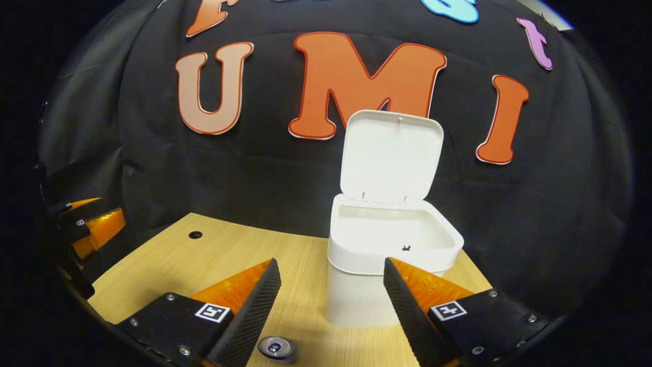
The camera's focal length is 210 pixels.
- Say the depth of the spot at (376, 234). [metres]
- Estimated at 0.424 metres.
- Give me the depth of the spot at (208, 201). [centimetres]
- Roughly 64.9 centimetres.
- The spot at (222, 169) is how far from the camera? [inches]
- Roughly 22.3 inches from the viewpoint.
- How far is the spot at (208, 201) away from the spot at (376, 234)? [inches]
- They're about 23.0 inches apart.
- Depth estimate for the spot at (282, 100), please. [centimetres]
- Depth: 44.0 centimetres.
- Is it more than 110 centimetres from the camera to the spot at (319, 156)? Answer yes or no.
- no
